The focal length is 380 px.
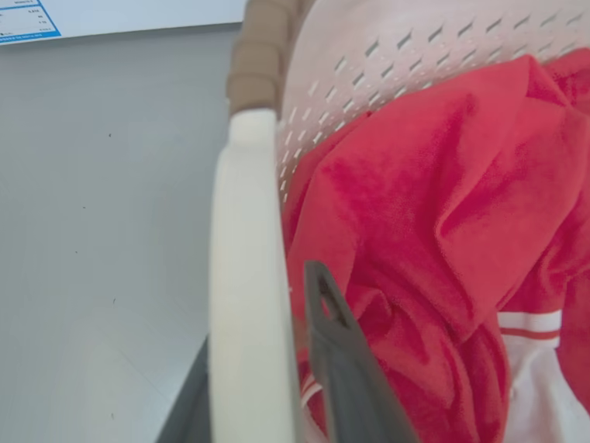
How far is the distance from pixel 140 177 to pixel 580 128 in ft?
0.678

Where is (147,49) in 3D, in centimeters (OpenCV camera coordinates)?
(-9.0, -10.5, 22.5)

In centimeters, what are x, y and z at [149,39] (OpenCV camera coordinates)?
(-8.9, -11.1, 22.6)

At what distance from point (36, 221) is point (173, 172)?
0.078 meters

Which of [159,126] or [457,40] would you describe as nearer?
[457,40]

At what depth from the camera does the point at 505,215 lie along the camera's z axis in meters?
0.137

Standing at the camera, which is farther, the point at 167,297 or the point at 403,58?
the point at 167,297

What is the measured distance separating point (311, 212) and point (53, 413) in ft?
0.568

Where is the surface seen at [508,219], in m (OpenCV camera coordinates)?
(0.077, -0.001, 0.137)

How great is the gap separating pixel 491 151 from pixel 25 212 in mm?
228

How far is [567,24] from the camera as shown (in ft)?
0.488

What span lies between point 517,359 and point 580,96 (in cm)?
11.6

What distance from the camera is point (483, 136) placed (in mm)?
128

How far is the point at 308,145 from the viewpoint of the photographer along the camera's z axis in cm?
14.3

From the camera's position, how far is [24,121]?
0.691 ft

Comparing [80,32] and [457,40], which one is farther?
[80,32]

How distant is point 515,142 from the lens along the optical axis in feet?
0.453

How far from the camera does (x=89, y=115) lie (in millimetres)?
216

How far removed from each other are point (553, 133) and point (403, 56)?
6.2 cm

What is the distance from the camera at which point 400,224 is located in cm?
13.8

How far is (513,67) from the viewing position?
13.8 cm
